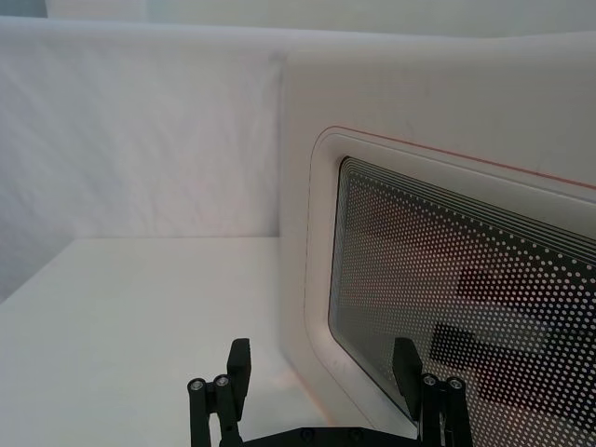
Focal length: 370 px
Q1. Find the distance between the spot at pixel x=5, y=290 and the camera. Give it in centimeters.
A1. 57.5 centimeters.

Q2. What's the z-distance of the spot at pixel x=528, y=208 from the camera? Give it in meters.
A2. It's about 0.120 meters away.

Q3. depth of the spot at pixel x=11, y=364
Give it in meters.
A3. It's about 0.329 meters away.

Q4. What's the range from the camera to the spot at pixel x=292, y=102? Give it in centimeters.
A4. About 23.5 centimeters.

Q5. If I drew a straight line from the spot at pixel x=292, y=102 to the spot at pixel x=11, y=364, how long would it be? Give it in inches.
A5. About 13.4 inches apart.

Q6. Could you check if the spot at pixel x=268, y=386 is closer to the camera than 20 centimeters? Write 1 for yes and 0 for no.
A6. 0

